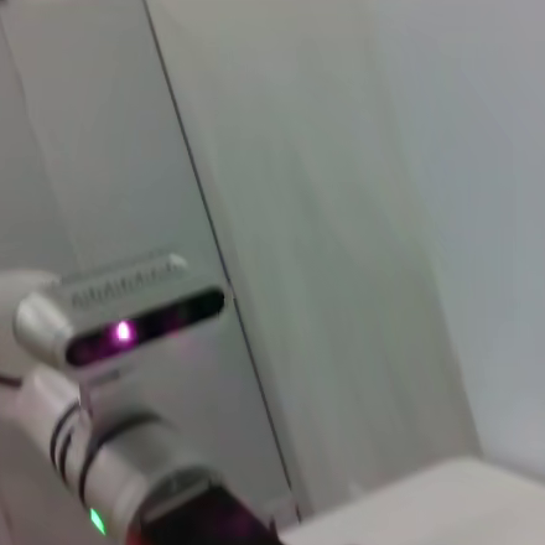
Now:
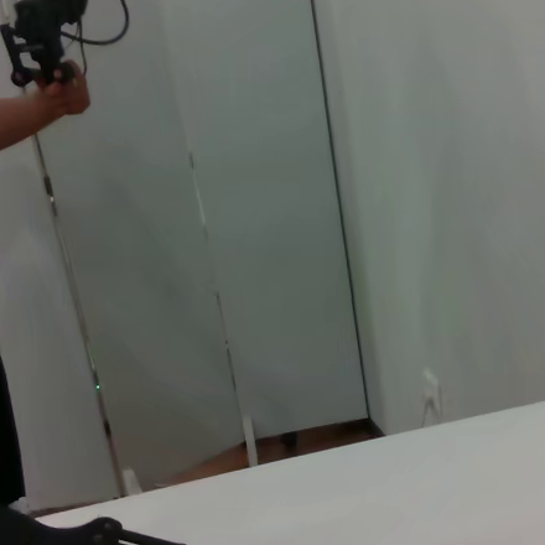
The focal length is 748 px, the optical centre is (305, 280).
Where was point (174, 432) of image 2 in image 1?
out of view
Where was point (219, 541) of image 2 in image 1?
out of view
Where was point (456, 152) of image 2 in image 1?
[336, 261]
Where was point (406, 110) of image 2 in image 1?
[289, 232]
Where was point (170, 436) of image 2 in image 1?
out of view
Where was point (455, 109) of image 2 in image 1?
[328, 224]
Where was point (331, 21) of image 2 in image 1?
[212, 168]
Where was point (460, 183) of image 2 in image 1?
[344, 287]
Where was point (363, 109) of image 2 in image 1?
[252, 238]
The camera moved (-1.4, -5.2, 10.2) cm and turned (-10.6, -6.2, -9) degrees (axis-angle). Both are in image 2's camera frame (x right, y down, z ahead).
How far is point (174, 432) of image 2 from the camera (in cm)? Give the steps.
Same point in image 1: out of view, so can't triangulate
Estimated depth ≈ 182.0 cm
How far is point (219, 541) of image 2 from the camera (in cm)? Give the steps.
Same point in image 1: out of view, so can't triangulate
Estimated depth ≈ 59.8 cm
